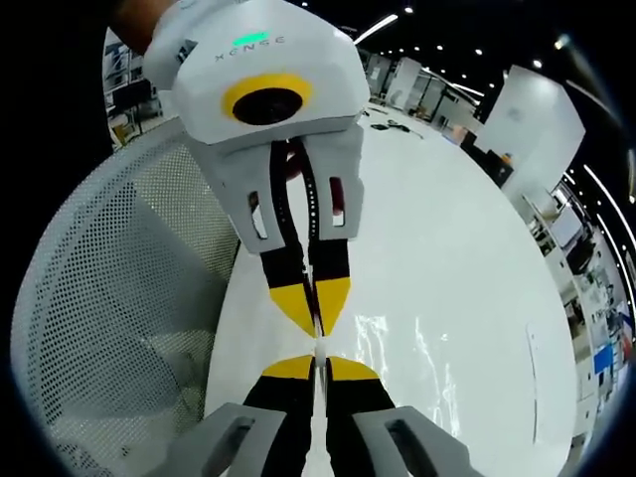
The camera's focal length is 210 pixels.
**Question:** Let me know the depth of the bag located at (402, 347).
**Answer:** 8.5 in

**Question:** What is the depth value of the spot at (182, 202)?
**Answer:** 7.2 in

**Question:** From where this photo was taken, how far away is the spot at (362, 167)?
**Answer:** 17.5 in

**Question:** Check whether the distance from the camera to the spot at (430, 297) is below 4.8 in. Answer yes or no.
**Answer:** no

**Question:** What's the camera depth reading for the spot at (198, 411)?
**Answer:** 5.5 in

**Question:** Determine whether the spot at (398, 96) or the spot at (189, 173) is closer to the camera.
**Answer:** the spot at (189, 173)

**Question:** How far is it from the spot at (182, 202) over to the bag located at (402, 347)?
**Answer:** 11.6 in

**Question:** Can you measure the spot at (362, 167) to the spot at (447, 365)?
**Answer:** 16.7 in

